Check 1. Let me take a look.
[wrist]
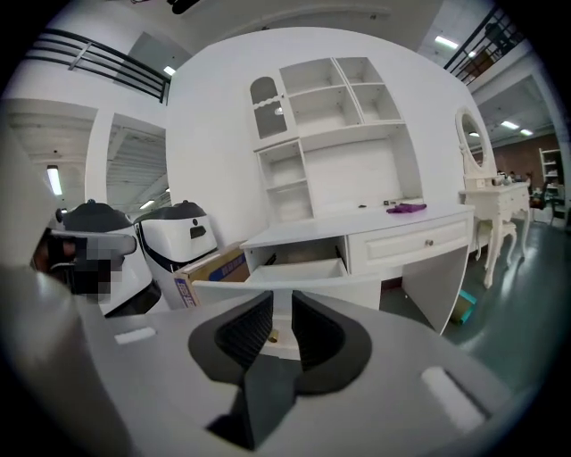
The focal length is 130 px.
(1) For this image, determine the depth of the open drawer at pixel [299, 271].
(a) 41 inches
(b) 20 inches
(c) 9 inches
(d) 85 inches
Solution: b
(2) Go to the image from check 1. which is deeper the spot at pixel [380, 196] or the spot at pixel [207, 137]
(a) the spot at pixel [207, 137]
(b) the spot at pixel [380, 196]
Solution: a
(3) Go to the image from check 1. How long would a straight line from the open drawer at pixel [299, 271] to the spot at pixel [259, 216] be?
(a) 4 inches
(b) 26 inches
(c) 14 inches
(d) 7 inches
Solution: b
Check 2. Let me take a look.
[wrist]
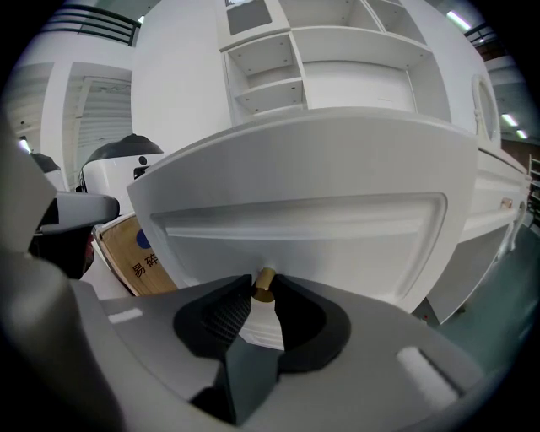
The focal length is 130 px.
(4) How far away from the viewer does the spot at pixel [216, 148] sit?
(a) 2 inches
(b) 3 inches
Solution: b
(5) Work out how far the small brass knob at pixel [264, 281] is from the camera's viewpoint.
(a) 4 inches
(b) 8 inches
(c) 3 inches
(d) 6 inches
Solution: a
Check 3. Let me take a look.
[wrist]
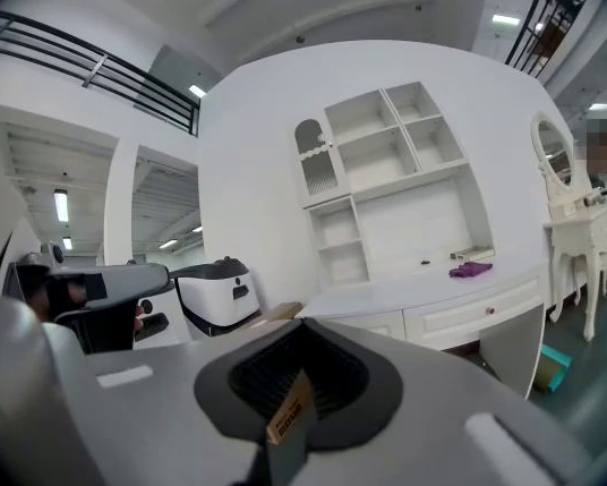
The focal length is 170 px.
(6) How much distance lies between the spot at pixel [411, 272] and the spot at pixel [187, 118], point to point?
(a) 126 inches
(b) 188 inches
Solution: a
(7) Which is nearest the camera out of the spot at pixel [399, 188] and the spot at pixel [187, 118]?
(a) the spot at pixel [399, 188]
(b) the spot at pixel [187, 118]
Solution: a
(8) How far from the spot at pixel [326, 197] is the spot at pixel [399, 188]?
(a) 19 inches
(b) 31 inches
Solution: a
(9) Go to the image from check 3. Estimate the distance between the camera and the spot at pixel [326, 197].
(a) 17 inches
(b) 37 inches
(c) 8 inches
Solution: b
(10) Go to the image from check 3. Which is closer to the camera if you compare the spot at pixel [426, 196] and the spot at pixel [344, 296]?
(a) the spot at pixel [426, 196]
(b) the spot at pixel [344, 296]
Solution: b
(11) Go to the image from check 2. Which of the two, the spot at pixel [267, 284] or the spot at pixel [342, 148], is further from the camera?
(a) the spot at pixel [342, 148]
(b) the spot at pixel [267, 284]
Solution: b
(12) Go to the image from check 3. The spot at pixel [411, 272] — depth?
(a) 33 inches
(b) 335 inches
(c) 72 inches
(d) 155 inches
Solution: a
